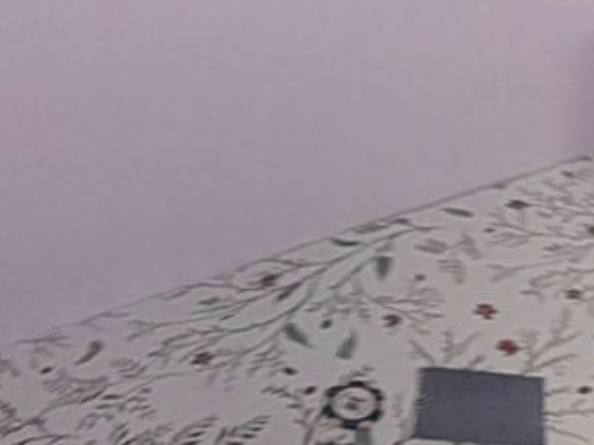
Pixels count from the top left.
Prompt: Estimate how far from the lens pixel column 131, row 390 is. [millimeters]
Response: Looks like 463 millimeters.

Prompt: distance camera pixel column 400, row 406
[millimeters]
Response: 426 millimeters from the camera.

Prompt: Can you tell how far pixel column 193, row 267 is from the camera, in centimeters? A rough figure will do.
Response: Estimated at 54 centimeters.

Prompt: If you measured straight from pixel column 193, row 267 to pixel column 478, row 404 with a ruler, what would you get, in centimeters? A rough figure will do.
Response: The distance is about 25 centimeters.

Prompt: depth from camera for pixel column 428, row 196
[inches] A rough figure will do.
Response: 24 inches.

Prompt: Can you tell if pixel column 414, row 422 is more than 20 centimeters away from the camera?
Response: Yes

